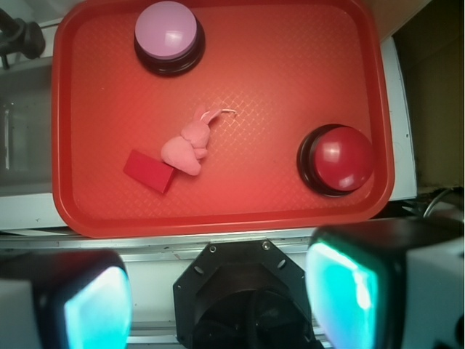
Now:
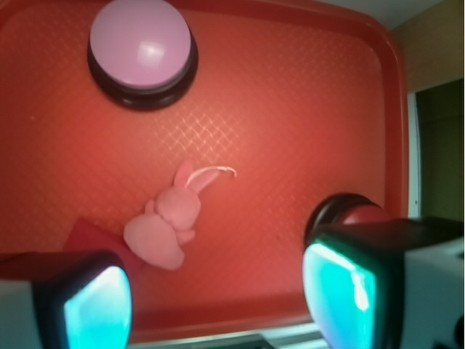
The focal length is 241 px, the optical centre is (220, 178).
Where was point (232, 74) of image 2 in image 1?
[231, 46]
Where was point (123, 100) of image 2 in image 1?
[158, 70]
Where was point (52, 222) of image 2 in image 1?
[116, 152]
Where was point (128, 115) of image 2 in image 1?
[161, 80]
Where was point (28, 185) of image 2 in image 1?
[101, 129]
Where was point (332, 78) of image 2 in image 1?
[311, 39]
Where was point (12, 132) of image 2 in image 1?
[90, 97]
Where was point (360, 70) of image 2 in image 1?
[336, 30]
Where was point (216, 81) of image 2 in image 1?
[220, 51]
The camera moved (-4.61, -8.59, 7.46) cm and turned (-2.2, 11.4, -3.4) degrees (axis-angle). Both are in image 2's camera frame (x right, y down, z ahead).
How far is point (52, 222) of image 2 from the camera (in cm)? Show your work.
Match in image 1: (116, 152)
Lens distortion: too large to triangulate
Estimated depth ≈ 18.2 cm
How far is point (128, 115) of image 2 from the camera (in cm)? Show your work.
Match in image 1: (161, 80)
Lens distortion: small
Corrected for the turn = (161, 80) rotated by (2.2, -11.4, 3.4) degrees = (112, 56)
Parallax in y = 56 - 115 = -59 px
Pixels from centre = 56 - 178 = -122 px
Depth = (focal length * move down - pixels from centre * move ahead) / parallax = (241 * (-8.59) - (-122) * 7.46) / (-59) = (-2070.19 - (-910.12)) / (-59) = -1160.07 / (-59) = 19.7 cm
